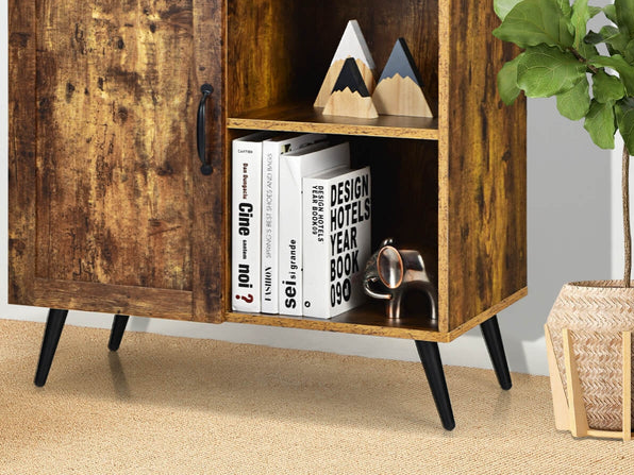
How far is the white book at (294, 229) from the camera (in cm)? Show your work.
Edges: (300, 149), (300, 316)
True span ≈ 35.8 cm
Span in the image = 316 − 149 = 167 px
Focal length ≈ 2550 px
Distance from the camera = focal length × true span / span in the image = 2550 × 35.8 / 167 = 546.6 cm
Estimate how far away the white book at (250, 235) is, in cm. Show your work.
Edges: (249, 136), (244, 313)
True span ≈ 38.5 cm
Span in the image = √((249 − 244)² + (313 − 136)²) = 177 px
Distance from the camera = focal length × true span / span in the image = 2550 × 38.5 / 177 = 554.7 cm
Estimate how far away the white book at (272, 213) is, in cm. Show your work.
Edges: (312, 134), (263, 313)
True span ≈ 39.9 cm
Span in the image = √((312 − 263)² + (313 − 134)²) = 186 px
Distance from the camera = focal length × true span / span in the image = 2550 × 39.9 / 186 = 547.0 cm
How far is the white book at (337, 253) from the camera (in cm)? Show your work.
Edges: (334, 170), (334, 317)
True span ≈ 31.6 cm
Span in the image = 317 − 170 = 147 px
Distance from the camera = focal length × true span / span in the image = 2550 × 31.6 / 147 = 548.2 cm
